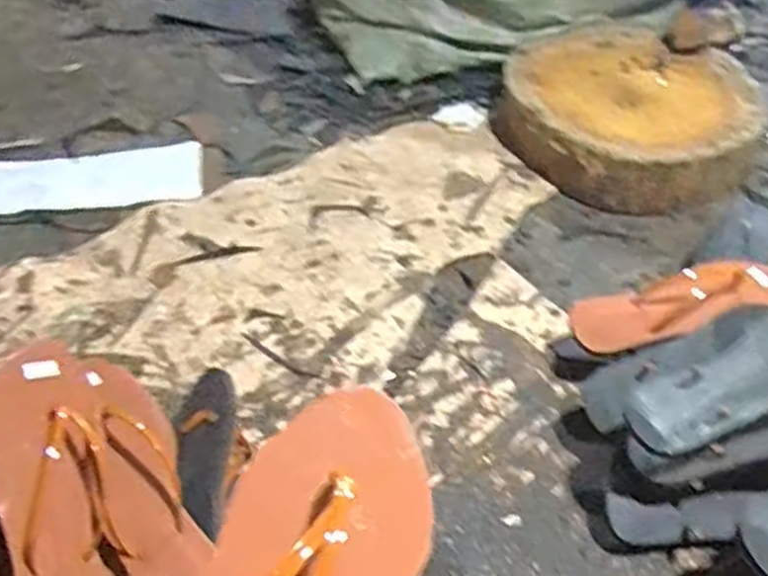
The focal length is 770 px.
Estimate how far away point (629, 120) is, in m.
1.07
